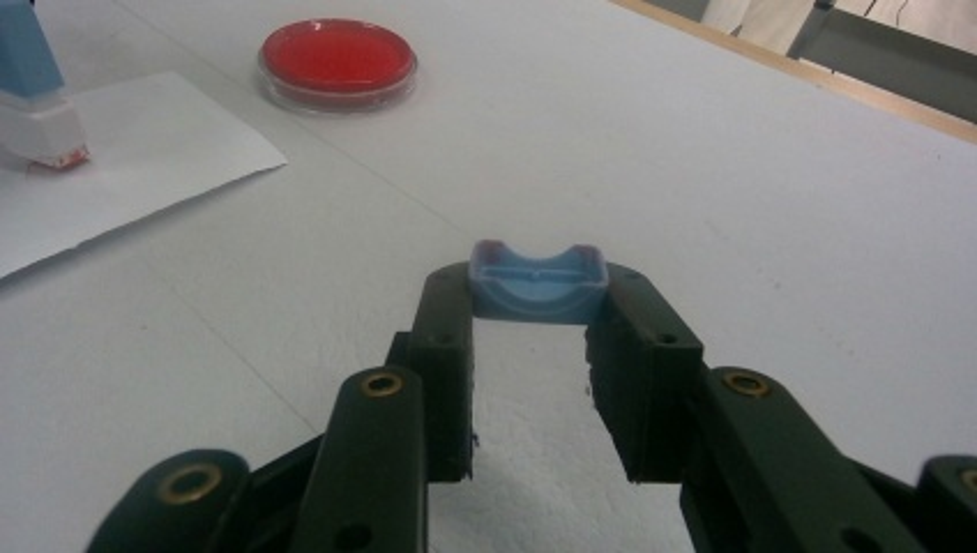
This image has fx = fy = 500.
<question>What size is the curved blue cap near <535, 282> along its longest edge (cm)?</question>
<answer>About 2 cm, I think.</answer>
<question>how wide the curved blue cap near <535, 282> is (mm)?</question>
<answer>Looks like 10 mm.</answer>
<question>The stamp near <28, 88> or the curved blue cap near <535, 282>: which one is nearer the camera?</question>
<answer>The curved blue cap, I think.</answer>
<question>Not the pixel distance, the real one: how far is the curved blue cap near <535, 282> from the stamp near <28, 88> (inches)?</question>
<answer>Around 7 in, point to point.</answer>
